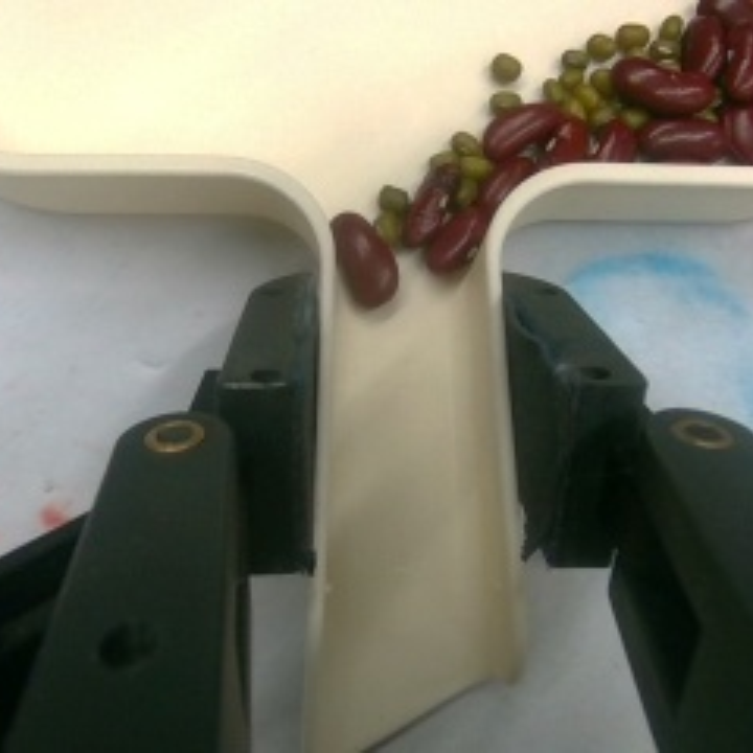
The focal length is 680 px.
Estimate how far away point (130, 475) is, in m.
0.063
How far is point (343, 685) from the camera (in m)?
0.092
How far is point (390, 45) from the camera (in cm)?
11.9
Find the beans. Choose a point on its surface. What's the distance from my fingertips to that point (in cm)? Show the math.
Where the fingertips would meet: at (397, 347), depth ≈ 10.8 cm
Beans: at (644, 95), depth ≈ 10.7 cm
Ahead = object depth − fingertip depth = 10.7 − 10.8 = -0.1 cm
Right of the fingertips ≈ 3.9 cm
Down from the fingertips ≈ -4.0 cm
Straight-line distance = √(ahead² + right² + down²) = √((-0.1)² + 3.9² + (-4.0)²) = 5.6 cm
